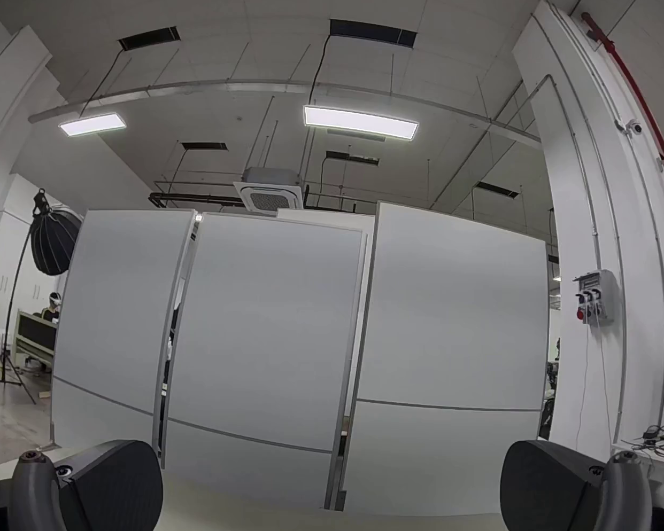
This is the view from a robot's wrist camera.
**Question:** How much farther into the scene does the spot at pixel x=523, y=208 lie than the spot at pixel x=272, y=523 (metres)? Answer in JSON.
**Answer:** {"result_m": 6.58}

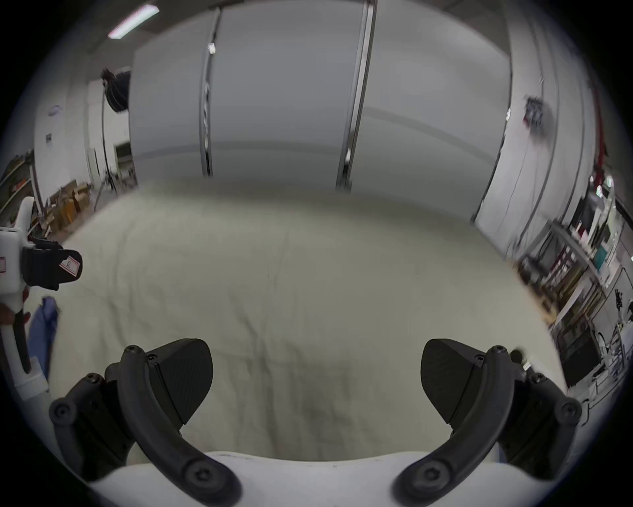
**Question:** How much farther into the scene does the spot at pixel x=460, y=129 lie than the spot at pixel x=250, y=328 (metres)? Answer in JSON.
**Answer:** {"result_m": 0.58}

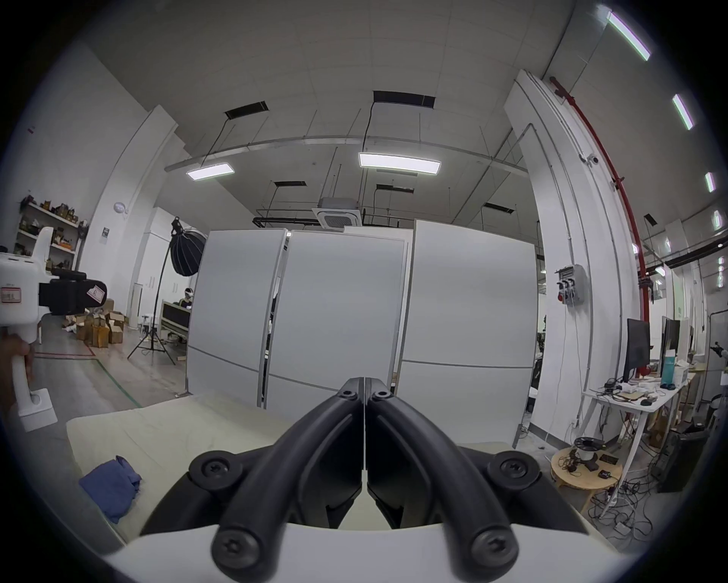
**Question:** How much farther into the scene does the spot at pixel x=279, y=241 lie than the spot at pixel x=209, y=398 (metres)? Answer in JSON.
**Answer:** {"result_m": 0.70}

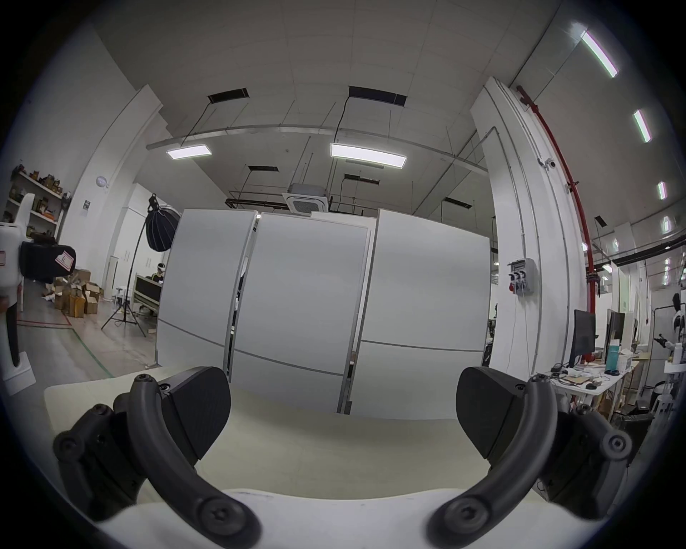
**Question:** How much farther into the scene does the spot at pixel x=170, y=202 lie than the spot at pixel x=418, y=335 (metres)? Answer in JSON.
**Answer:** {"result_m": 3.74}

